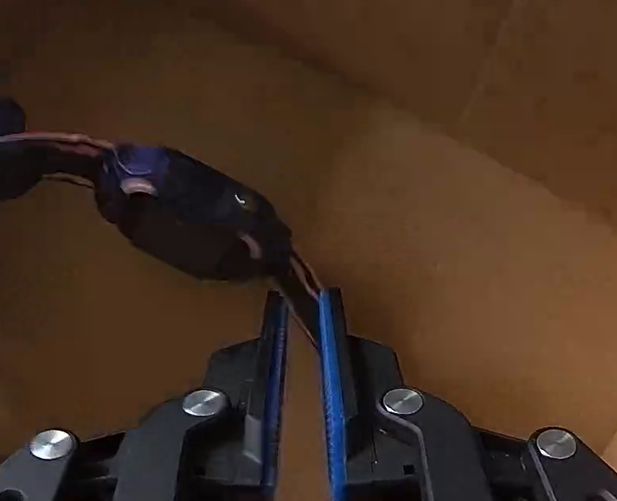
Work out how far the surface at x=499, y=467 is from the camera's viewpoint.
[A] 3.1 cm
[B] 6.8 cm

B

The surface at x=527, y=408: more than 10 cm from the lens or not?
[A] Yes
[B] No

A

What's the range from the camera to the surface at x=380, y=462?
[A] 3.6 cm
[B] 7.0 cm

B

